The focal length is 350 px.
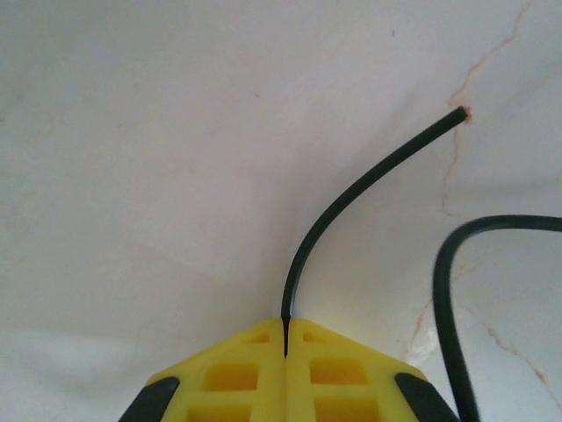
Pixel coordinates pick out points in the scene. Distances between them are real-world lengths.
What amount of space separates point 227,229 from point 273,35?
0.053m

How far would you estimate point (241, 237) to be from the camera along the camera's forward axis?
9.4 cm

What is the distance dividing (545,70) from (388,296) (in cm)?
7.0

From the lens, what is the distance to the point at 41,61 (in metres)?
0.095

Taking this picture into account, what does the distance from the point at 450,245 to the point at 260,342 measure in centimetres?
5.5

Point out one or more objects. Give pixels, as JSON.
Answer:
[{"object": "thin black cable", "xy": [351, 189]}]

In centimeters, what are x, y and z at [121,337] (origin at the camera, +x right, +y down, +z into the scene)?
(-4.6, 3.6, 9.8)

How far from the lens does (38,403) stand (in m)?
0.101

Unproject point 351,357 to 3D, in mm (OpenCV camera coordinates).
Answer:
(14, 30, 71)

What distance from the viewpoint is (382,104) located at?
90 mm

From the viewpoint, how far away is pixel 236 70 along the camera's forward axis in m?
0.092

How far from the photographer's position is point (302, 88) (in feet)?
0.299

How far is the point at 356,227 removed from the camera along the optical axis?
0.092 metres

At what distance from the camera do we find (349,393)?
0.192ft

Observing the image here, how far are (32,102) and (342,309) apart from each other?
0.341 ft
